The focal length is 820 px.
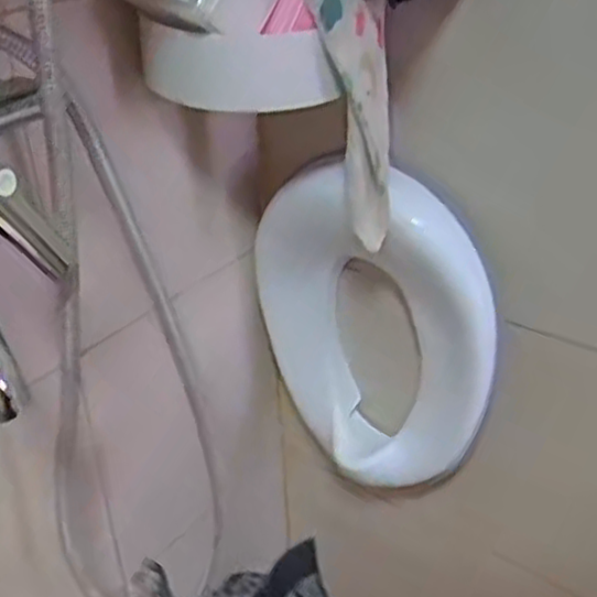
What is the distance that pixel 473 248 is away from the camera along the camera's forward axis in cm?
64.3

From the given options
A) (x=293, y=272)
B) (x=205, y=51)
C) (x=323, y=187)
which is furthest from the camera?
(x=293, y=272)

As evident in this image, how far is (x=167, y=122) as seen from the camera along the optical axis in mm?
645

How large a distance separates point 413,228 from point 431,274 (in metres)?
0.05

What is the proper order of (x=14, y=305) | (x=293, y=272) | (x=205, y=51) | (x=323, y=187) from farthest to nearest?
(x=293, y=272) → (x=323, y=187) → (x=14, y=305) → (x=205, y=51)

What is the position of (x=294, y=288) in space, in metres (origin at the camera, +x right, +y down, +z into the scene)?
(-0.004, -0.010, 0.765)

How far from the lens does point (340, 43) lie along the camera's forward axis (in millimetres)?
537

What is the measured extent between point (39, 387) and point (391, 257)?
306 millimetres

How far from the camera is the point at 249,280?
80.2 cm

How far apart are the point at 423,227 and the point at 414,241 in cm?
1.9

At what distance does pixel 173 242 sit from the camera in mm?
706

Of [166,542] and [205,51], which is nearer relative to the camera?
[205,51]

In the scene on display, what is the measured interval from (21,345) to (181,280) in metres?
0.16

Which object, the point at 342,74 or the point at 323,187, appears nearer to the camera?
the point at 342,74

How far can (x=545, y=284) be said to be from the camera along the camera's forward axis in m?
0.91

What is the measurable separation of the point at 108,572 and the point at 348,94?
50.8 centimetres

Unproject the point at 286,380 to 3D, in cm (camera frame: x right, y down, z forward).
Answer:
(-1.2, 8.3, 83.1)

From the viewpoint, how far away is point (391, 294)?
73.0 cm

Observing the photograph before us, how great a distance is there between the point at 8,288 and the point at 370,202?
10.99 inches

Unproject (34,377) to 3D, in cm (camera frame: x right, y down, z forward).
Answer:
(-20.9, 6.2, 64.4)

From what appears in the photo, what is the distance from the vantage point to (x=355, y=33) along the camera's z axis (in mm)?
533

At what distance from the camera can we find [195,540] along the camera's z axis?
2.616ft

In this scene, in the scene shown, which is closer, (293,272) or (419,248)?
(419,248)
